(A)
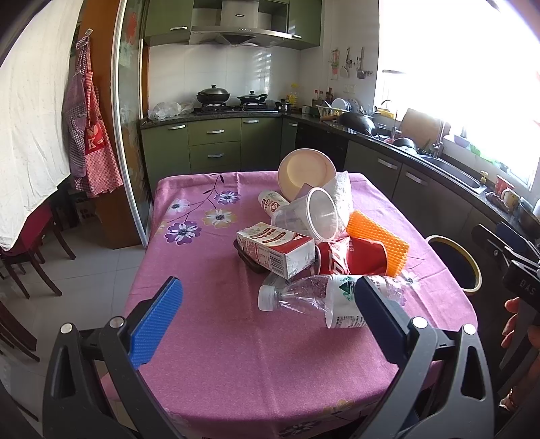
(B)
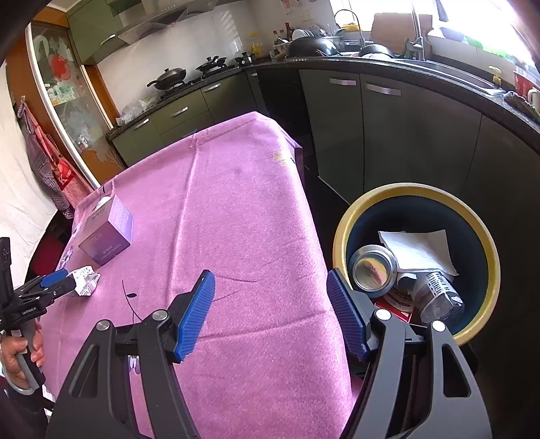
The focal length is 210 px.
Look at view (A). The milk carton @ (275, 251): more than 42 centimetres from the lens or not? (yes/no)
no
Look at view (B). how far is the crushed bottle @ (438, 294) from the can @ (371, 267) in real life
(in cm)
9.5 centimetres
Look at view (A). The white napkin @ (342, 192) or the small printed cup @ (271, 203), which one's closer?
the white napkin
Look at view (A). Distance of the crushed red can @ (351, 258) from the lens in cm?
27.4 centimetres
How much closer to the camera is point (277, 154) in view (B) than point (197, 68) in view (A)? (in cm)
129.4 centimetres
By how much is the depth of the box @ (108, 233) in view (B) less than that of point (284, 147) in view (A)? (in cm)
160.8 centimetres
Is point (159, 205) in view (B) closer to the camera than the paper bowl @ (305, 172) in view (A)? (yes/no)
yes
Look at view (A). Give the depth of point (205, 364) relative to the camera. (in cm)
18.3 centimetres
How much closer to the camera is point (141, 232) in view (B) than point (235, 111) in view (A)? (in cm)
137.4 centimetres
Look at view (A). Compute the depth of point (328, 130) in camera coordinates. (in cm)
124.1 centimetres
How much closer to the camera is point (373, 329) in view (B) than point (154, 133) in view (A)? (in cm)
132.7 centimetres
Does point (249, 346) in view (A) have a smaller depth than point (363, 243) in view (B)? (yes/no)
yes
